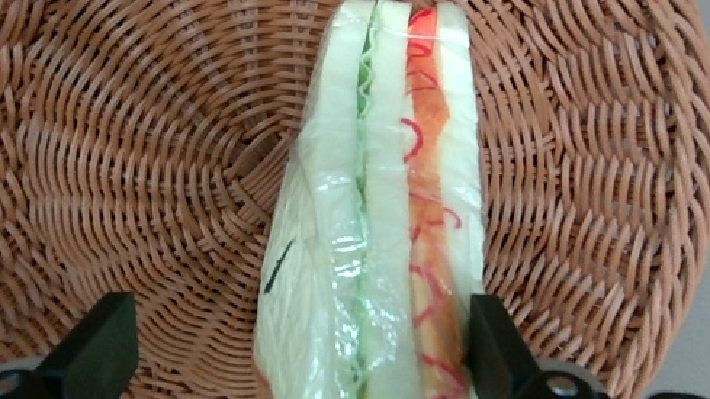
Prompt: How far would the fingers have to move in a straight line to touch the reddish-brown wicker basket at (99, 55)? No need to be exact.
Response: 13 cm.

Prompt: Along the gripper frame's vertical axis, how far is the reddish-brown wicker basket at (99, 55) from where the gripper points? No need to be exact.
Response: 7 cm up.

